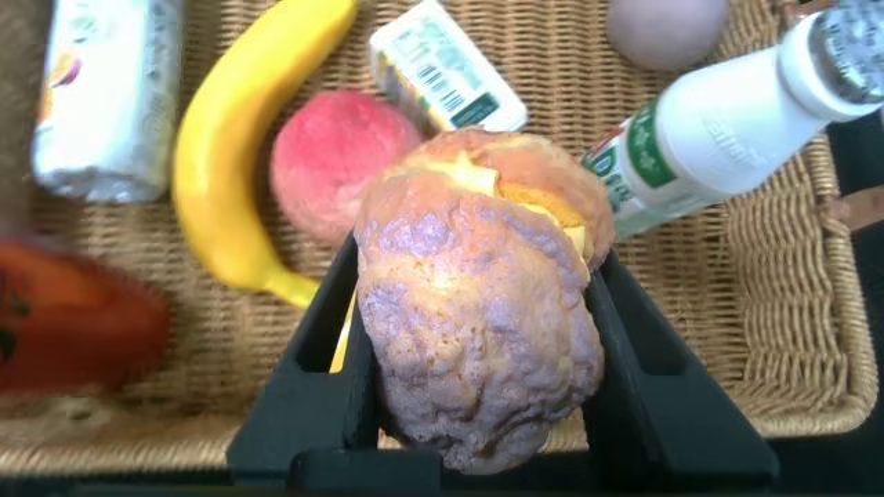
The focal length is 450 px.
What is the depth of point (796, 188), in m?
0.23
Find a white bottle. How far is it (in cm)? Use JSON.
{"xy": [731, 118], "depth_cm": 14.9}
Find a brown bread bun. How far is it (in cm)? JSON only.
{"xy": [475, 325], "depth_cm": 7.2}
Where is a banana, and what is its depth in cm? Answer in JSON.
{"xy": [243, 152], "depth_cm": 21.3}
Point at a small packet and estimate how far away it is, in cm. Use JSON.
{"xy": [445, 68], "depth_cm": 22.0}
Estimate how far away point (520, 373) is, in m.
0.07
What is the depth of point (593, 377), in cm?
7.9
